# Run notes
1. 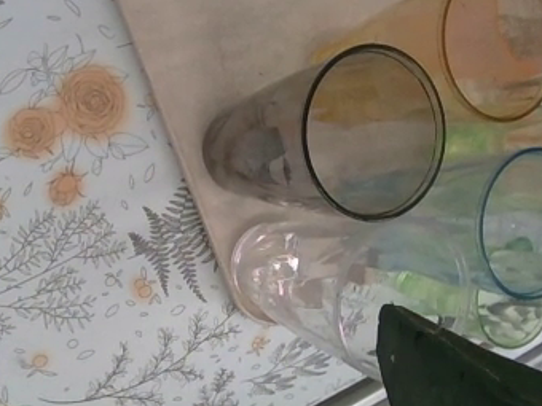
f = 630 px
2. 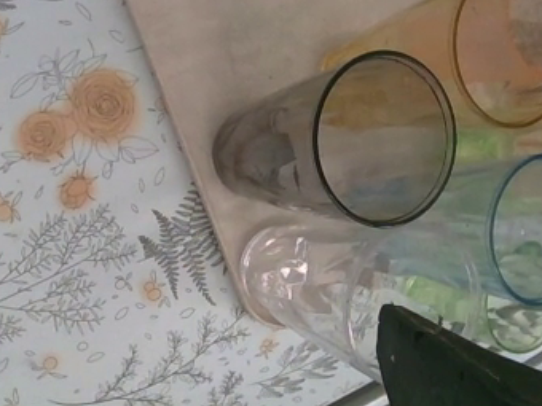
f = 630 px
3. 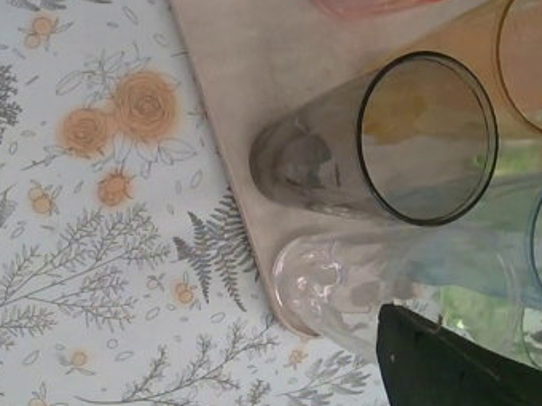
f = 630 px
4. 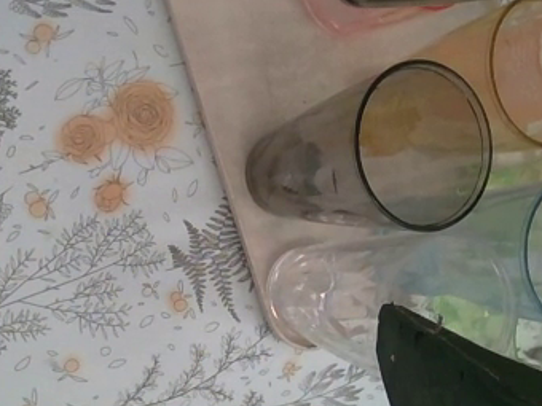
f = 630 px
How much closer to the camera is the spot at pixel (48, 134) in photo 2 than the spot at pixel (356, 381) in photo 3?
9.9 cm
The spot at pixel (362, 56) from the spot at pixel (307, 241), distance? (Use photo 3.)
14.3 cm
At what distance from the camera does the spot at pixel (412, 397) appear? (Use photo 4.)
13.0 cm
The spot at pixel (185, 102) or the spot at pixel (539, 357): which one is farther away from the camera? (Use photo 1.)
The spot at pixel (539, 357)
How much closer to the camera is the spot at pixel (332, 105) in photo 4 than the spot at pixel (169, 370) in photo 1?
7.8 cm
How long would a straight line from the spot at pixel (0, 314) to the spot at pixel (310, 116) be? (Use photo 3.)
21.2 cm
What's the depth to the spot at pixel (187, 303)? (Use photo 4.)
40.3 cm
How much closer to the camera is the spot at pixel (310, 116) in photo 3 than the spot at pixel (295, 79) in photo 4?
10.2 cm
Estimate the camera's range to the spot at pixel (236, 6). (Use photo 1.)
42.2 cm
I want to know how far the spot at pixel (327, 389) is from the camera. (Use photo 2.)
46.8 cm
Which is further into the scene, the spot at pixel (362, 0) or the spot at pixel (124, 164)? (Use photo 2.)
The spot at pixel (362, 0)
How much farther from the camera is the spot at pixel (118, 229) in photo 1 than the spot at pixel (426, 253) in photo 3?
7.7 cm
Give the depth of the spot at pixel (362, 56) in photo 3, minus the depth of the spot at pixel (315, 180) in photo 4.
12.7 cm
